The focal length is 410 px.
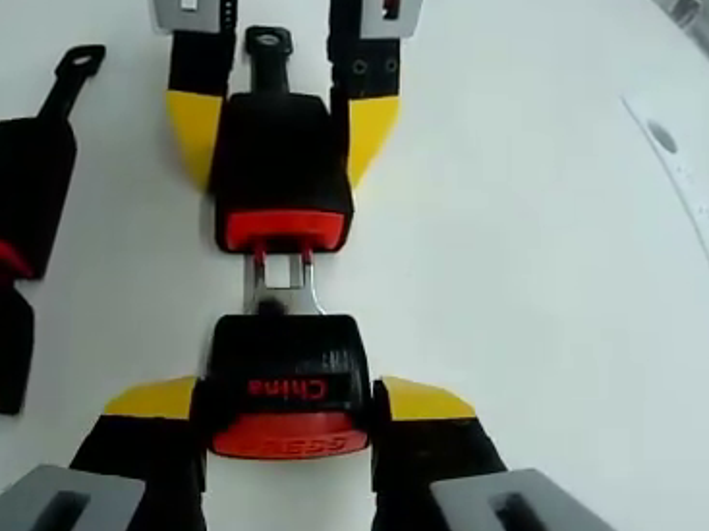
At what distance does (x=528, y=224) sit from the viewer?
204 mm

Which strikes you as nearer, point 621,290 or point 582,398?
point 582,398

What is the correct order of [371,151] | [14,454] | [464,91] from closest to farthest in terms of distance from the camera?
[14,454]
[371,151]
[464,91]

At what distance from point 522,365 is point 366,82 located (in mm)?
133

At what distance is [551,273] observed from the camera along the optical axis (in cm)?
19.4

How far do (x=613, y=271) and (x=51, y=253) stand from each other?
284mm

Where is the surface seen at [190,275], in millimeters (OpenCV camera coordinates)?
(-63, 5, 150)

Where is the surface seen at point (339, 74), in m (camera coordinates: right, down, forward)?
(-0.004, -0.071, 0.141)

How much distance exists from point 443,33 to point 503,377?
0.25 metres

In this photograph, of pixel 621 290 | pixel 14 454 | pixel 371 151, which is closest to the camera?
pixel 14 454

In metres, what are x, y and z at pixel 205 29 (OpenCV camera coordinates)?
(-0.046, -0.077, 0.112)

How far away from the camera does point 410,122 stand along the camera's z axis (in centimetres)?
21.7

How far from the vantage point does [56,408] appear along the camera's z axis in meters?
0.11

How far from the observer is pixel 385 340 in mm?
158

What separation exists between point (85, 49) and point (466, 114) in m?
0.24

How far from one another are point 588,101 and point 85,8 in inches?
16.04

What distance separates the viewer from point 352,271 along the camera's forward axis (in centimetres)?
16.8

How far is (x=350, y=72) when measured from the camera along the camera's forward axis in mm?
137

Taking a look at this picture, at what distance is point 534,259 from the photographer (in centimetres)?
19.4

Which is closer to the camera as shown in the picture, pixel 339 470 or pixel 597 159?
pixel 339 470

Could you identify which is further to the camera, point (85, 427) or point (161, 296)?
point (161, 296)

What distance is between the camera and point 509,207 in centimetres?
20.6

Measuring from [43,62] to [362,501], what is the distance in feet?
0.96
